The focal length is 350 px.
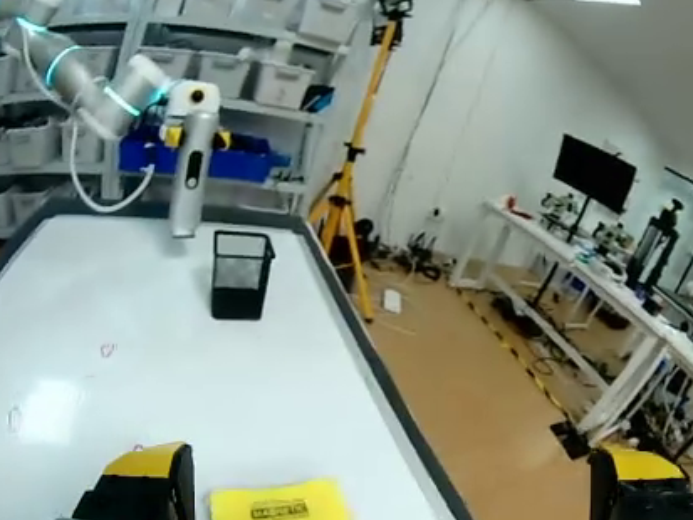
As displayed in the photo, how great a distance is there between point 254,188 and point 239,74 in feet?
2.707

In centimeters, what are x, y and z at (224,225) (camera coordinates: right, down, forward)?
(-26.3, -7.7, 72.5)

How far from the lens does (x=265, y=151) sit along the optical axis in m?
1.970

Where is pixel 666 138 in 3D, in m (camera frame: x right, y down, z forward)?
(4.494, -1.979, 3.319)

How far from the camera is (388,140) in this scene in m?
2.565

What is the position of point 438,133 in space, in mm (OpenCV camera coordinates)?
(712, -1036, 2660)

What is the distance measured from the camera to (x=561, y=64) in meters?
2.623

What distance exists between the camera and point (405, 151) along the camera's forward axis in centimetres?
265.0

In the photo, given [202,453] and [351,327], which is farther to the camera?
[351,327]

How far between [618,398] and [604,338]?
6.070 ft

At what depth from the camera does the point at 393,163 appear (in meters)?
2.670

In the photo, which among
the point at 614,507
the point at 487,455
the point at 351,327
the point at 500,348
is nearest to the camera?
the point at 614,507

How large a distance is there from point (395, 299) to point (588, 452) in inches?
58.06

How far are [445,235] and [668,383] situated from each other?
2.360 m

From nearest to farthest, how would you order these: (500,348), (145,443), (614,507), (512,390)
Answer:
(614,507) < (145,443) < (512,390) < (500,348)

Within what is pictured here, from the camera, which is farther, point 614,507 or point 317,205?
point 317,205

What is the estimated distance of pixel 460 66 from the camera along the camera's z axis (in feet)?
7.966

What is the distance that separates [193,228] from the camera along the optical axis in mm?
502

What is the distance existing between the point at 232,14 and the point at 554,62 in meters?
2.860

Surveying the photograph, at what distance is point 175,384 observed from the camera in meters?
0.330

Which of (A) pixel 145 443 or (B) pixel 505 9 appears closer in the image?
(A) pixel 145 443

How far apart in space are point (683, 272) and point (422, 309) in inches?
185.41

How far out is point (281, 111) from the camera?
5.893 ft
